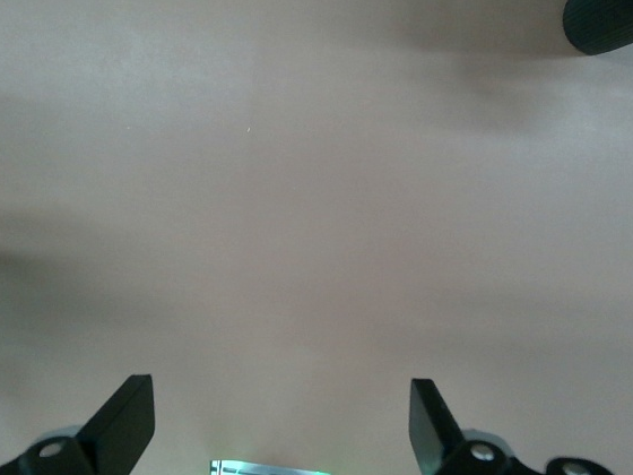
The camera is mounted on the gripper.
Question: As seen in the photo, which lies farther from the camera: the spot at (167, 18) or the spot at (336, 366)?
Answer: the spot at (336, 366)

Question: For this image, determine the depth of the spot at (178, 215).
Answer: 64.1 centimetres

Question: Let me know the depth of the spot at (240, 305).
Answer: 66.5 centimetres

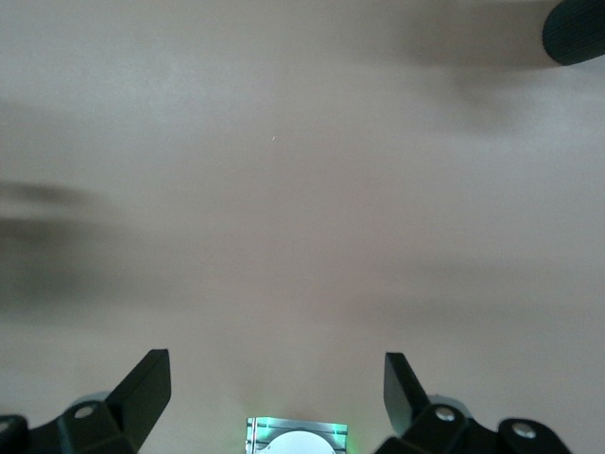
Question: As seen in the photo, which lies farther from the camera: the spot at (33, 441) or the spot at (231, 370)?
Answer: the spot at (231, 370)

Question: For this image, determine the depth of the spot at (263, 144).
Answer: 60.4 centimetres

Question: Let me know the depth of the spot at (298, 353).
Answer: 68.0 centimetres

